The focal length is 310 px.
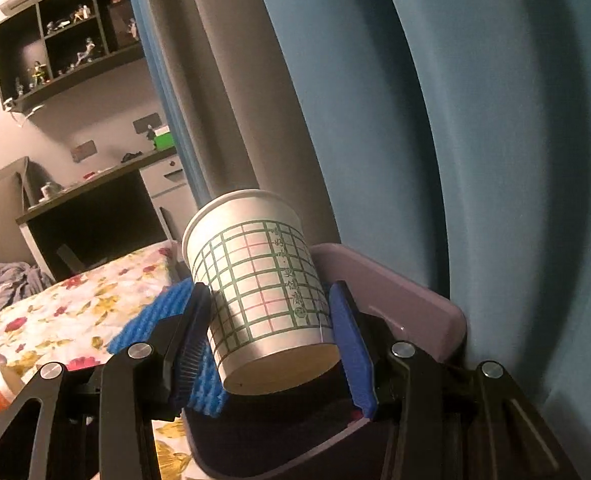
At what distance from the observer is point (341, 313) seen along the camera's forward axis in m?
0.105

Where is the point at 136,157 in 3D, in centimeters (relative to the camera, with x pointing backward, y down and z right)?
(-156.5, -46.1, -89.7)

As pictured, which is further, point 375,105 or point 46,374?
point 375,105

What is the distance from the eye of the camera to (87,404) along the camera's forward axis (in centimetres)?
6.0

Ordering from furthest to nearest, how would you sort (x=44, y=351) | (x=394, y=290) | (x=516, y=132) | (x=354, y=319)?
(x=44, y=351)
(x=394, y=290)
(x=516, y=132)
(x=354, y=319)

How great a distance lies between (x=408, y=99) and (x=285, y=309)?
7.32 inches

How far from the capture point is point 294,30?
0.779 feet

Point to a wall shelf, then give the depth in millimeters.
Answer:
[64,36], 1111 millimeters

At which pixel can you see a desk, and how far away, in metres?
(94, 199), 1.410 metres

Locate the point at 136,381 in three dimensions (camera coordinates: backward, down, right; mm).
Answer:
(-64, 36, -38)

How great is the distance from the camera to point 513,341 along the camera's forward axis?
0.170 m

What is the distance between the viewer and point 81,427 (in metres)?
0.056

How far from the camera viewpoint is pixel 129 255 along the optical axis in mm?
647

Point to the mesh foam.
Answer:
(166,315)

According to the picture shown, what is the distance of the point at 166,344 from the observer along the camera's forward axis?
3.15 inches

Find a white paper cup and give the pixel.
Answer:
(259, 289)

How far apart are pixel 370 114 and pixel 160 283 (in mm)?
426

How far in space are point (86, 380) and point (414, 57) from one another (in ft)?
0.723

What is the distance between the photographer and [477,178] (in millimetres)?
157

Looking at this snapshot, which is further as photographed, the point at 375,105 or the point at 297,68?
the point at 297,68

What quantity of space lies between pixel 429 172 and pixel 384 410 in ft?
0.684
